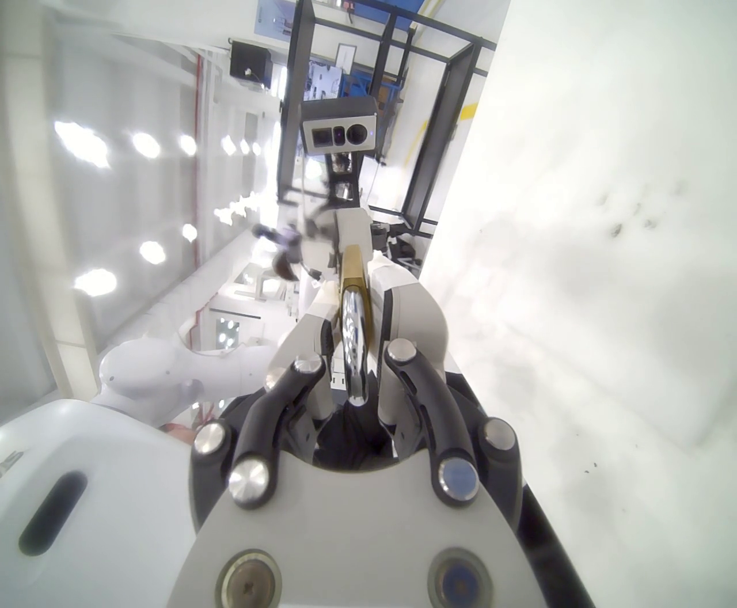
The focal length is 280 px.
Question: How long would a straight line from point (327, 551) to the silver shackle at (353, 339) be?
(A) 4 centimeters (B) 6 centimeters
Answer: (B) 6 centimeters

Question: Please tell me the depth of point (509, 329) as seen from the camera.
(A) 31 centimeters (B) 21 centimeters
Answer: (A) 31 centimeters

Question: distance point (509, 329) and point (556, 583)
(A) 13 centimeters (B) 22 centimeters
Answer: (B) 22 centimeters

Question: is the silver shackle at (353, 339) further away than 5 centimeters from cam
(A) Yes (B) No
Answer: (A) Yes

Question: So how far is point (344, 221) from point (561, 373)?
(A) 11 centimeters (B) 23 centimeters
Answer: (B) 23 centimeters

